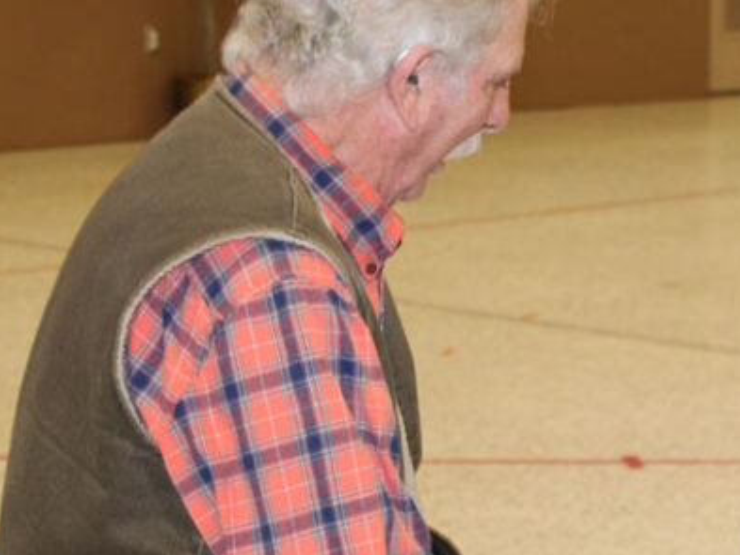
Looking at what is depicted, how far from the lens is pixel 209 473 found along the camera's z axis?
5.49 ft

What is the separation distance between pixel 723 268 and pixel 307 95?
5789 mm

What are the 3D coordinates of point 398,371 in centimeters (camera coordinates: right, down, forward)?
(2, 8, 190)

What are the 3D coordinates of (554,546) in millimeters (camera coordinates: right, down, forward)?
(350, 512, 4517)

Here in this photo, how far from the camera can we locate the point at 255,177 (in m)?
1.74

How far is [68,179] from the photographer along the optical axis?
31.3ft

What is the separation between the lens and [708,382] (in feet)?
19.3

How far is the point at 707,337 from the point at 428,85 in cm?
468

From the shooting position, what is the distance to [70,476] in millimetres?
1751

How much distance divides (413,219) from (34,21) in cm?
254

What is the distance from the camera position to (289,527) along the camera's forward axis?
5.46 feet

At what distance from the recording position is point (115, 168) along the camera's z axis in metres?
9.64

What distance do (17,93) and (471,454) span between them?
5591mm

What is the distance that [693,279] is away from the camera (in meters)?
7.31

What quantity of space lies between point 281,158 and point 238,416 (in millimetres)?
220

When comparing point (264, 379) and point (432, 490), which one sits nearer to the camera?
point (264, 379)

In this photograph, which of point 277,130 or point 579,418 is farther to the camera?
point 579,418

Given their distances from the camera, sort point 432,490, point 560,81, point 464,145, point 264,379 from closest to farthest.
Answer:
point 264,379
point 464,145
point 432,490
point 560,81

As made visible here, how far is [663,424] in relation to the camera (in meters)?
5.46

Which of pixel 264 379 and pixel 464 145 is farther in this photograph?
pixel 464 145

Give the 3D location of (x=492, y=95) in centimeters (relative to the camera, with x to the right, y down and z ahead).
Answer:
(10, -15, 190)

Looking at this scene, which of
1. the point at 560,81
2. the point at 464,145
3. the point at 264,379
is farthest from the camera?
the point at 560,81

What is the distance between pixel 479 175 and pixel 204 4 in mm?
1752
